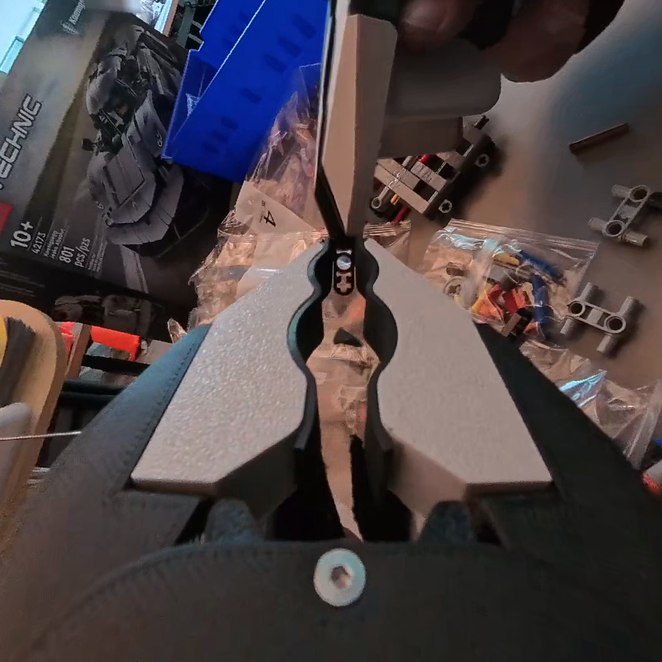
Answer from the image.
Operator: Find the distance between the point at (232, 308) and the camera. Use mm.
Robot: 100 millimetres
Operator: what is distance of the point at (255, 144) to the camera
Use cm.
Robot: 47.4 centimetres
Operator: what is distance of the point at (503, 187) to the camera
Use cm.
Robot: 22.0 centimetres
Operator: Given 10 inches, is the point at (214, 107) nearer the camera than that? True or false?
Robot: False
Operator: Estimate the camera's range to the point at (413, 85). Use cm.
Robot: 13.0 centimetres
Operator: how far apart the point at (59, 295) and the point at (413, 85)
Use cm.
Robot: 44.4 centimetres
